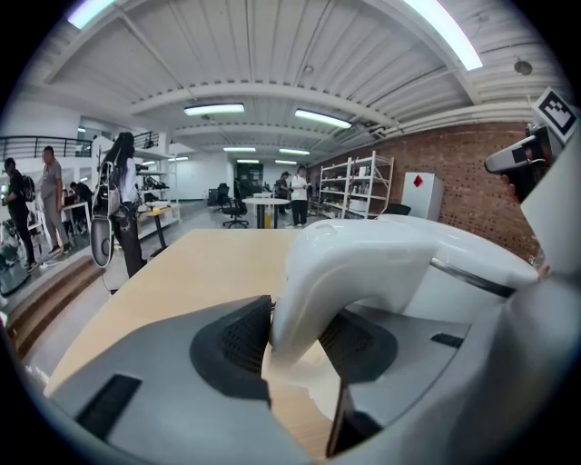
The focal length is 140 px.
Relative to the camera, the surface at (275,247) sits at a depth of 63.8 centimetres.
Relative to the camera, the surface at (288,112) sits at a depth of 264.4 centimetres.
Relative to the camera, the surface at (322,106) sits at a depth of 229.1 centimetres.
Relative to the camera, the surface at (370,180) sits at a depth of 256.5 centimetres.
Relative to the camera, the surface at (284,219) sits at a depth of 425.0 centimetres.
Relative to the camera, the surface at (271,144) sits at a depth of 477.9 centimetres.
